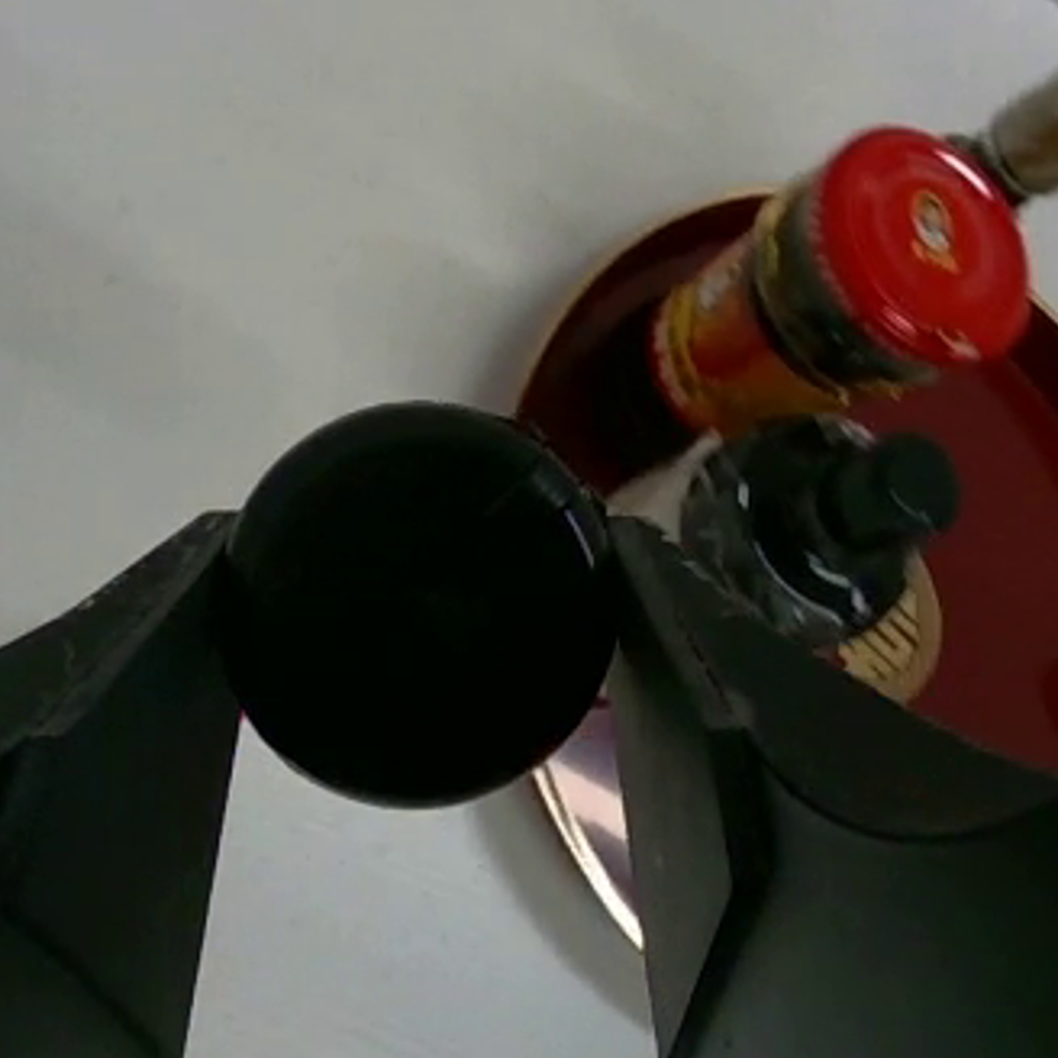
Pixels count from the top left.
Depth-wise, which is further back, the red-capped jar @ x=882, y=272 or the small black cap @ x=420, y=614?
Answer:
The red-capped jar
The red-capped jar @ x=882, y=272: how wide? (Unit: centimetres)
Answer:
Approximately 5.5 centimetres
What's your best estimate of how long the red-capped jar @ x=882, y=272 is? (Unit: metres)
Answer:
Approximately 0.107 metres
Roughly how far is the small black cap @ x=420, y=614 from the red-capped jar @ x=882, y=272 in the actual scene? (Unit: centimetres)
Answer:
Approximately 21.4 centimetres
